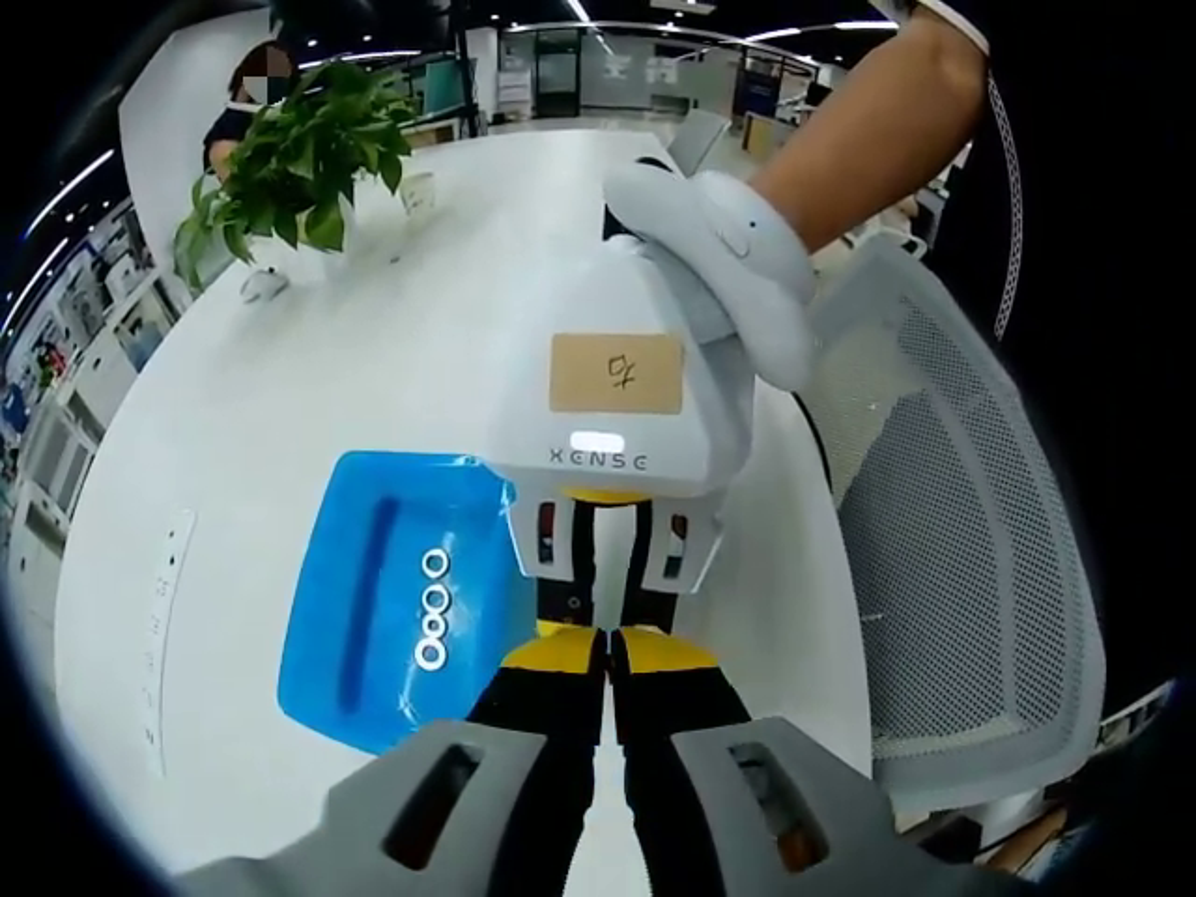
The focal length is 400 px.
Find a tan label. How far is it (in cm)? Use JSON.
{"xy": [604, 372], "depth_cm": 7.5}
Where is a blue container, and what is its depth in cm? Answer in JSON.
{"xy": [355, 686], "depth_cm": 17.1}
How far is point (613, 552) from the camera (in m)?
0.239
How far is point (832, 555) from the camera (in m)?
0.238
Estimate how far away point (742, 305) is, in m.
0.072
